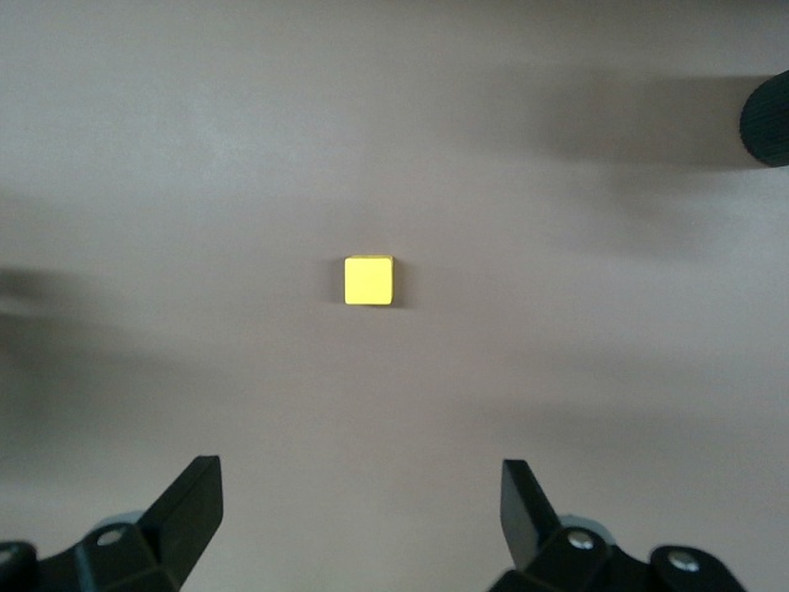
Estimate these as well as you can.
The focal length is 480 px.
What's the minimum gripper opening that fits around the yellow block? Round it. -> 0.05 meters
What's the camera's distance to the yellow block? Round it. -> 0.51 meters
